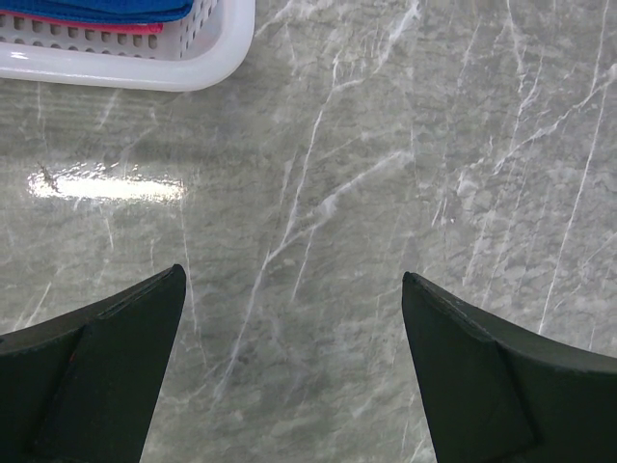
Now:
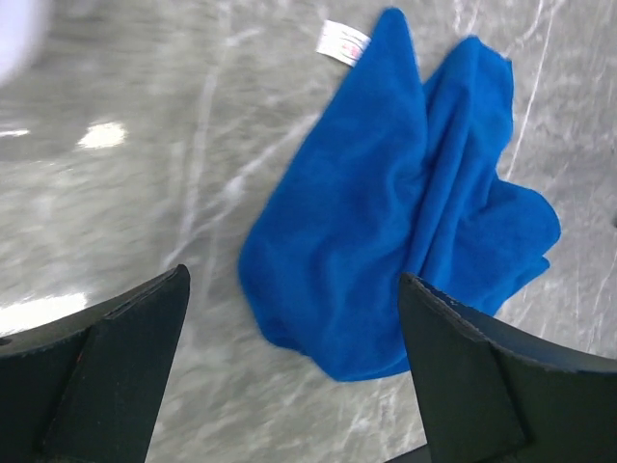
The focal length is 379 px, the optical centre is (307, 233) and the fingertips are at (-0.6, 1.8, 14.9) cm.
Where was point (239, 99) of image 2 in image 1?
[339, 132]
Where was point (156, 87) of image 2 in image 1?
[277, 116]
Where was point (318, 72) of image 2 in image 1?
[403, 117]
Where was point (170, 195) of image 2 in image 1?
[276, 203]
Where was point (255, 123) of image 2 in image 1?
[350, 152]
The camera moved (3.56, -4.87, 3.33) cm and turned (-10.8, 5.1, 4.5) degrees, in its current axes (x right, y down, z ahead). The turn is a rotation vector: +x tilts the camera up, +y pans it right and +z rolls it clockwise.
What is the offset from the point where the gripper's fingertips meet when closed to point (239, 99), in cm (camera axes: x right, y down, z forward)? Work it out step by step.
Same point in image 1: (339, 132)
Lens distortion: small
With the camera's turn undone = (339, 132) rotated by (10.8, -5.1, -4.5) degrees = (295, 50)
Disparity in x = 295 - 239 = 56 px
Pixels from centre = 295 - 307 = -12 px
Depth = (focal length * move right - pixels from centre * move ahead) / disparity = (379 * 3.56 - (-12) * 3.33) / 56 = (1349.24 - (-39.96)) / 56 = 1389.2 / 56 = 24.8 cm
Right of the camera = (x - centre x) * depth / focal length = (239 - 307) * 24.8 / 379 = -4.4 cm
Down from the camera = (y - centre y) * depth / focal length = (99 - 233) * 24.8 / 379 = -8.8 cm
Offset = (right, down, depth) - fingertips = (-4.4, -8.8, 24.8) - (-0.6, 1.8, 14.9) = (-3.8, -10.6, 9.9) cm
Between the fingers? no
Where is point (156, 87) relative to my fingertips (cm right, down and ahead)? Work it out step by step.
Same point in image 1: (277, 116)
Lens distortion: small
With the camera's turn undone = (277, 116) rotated by (10.8, -5.1, -4.5) degrees = (226, 34)
Disparity in x = 226 - 156 = 70 px
Pixels from centre = 226 - 307 = -81 px
Depth = (focal length * move right - pixels from centre * move ahead) / disparity = (379 * 3.56 - (-81) * 3.33) / 70 = (1349.24 - (-269.73)) / 70 = 1618.97 / 70 = 23.1 cm
Right of the camera = (x - centre x) * depth / focal length = (156 - 307) * 23.1 / 379 = -9.2 cm
Down from the camera = (y - centre y) * depth / focal length = (87 - 233) * 23.1 / 379 = -8.9 cm
Offset = (right, down, depth) - fingertips = (-9.2, -8.9, 23.1) - (-0.6, 1.8, 14.9) = (-8.6, -10.7, 8.2) cm
Between the fingers? no
